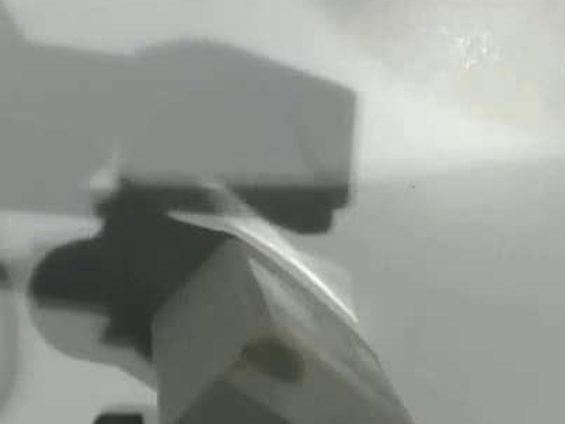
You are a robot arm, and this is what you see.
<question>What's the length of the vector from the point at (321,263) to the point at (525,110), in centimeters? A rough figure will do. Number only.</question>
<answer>6</answer>
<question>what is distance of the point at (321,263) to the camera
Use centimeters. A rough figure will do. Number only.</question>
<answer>27</answer>
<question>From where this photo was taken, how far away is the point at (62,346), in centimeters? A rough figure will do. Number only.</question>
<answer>26</answer>
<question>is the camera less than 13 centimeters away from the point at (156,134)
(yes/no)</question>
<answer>No</answer>
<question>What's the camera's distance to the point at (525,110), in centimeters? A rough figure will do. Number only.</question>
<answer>26</answer>
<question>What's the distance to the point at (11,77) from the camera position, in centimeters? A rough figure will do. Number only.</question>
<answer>24</answer>
